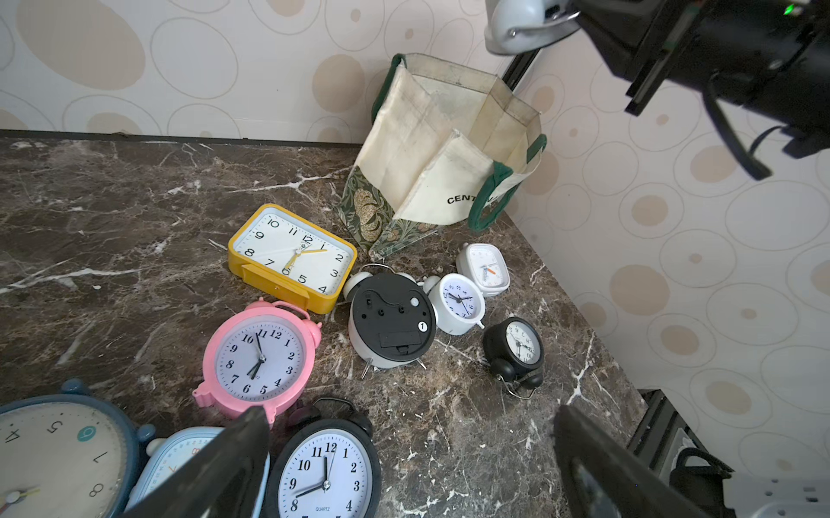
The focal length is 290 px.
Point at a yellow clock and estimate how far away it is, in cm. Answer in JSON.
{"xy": [289, 257], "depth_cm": 38.8}
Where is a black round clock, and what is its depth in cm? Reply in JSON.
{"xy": [514, 348], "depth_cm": 44.8}
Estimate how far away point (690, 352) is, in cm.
56.7
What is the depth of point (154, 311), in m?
0.316
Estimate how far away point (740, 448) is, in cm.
53.5
